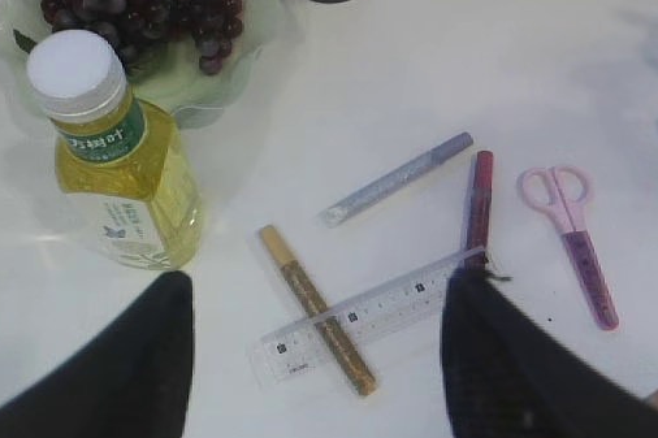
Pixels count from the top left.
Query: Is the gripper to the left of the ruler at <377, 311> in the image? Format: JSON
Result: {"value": true}
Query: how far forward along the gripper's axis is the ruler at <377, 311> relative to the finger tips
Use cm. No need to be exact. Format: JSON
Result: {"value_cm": 26}
